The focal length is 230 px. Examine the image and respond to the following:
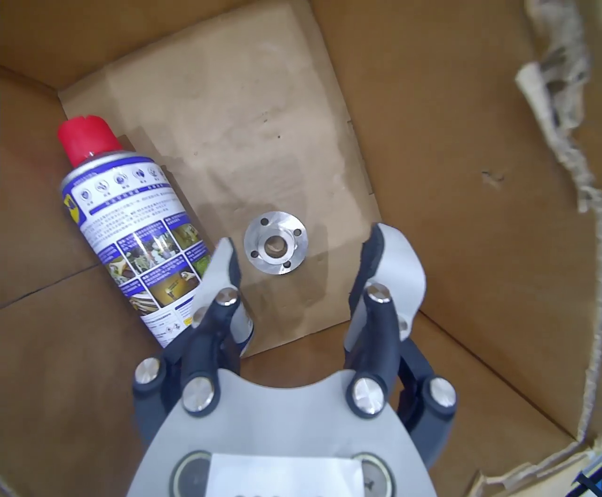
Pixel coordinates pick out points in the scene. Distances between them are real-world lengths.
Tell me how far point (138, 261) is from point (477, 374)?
0.729 feet

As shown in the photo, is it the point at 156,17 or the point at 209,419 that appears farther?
the point at 156,17

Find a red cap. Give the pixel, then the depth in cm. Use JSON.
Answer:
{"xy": [91, 140], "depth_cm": 13.7}

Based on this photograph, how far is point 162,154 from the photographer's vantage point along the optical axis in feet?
0.588

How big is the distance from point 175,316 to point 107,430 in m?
0.069

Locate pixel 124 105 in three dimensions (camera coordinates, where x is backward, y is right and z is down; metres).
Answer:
(-0.170, -0.134, -0.109)

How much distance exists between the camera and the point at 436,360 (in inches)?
5.90

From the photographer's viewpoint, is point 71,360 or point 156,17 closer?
point 71,360

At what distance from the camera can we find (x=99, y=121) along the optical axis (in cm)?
14.4

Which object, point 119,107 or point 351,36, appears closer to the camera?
point 351,36

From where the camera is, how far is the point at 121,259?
136 mm

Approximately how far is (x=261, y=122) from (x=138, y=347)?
7.72 inches

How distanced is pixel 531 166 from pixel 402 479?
0.096 m

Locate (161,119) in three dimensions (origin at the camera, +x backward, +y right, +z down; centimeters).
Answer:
(-17.4, -10.5, -9.7)

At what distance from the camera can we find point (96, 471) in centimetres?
9.9

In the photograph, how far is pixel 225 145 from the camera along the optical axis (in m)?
0.180

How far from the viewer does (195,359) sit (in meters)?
0.068

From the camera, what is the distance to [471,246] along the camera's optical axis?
0.357 feet
